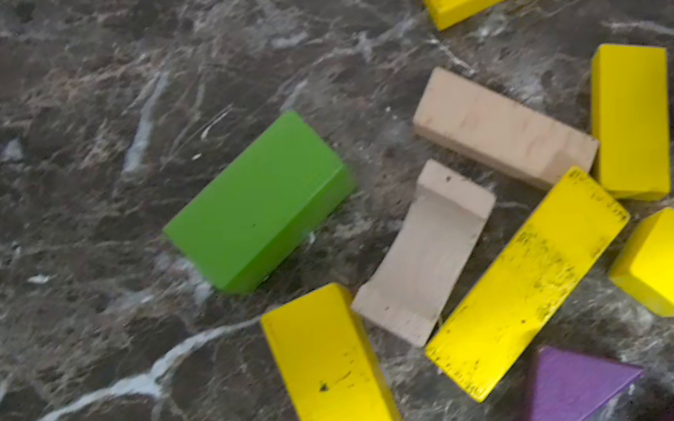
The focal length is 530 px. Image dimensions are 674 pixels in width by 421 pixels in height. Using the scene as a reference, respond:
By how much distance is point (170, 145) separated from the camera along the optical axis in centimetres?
25.2

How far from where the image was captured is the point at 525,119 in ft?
0.69

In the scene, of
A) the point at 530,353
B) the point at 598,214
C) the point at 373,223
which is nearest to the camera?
the point at 598,214

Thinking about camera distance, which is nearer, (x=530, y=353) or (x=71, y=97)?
(x=530, y=353)

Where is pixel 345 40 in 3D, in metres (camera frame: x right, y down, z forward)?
(0.006, -0.069, 0.246)

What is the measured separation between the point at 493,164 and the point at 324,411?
0.361ft

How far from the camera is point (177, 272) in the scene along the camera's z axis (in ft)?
0.79

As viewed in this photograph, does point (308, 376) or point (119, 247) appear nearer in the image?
point (308, 376)

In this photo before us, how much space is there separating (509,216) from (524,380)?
0.214ft

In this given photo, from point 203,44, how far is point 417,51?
8.9 cm

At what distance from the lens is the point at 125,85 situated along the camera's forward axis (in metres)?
0.26

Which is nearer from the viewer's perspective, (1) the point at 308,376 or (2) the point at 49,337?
(1) the point at 308,376

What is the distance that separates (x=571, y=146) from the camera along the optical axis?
0.20 meters

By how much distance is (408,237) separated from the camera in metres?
0.21

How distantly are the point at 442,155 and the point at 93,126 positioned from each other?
0.14 meters

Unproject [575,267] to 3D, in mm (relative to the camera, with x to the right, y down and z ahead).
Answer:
(90, 20, 187)

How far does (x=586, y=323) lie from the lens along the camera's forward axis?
204 mm

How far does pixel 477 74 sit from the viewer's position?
23.3 cm

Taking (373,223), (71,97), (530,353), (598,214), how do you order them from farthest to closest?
(71,97), (373,223), (530,353), (598,214)

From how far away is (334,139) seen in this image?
0.24 m

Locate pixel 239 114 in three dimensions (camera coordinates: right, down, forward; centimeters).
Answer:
(-3.6, -3.7, 24.9)

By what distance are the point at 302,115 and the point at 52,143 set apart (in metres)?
0.10

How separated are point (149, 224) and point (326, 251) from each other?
70mm
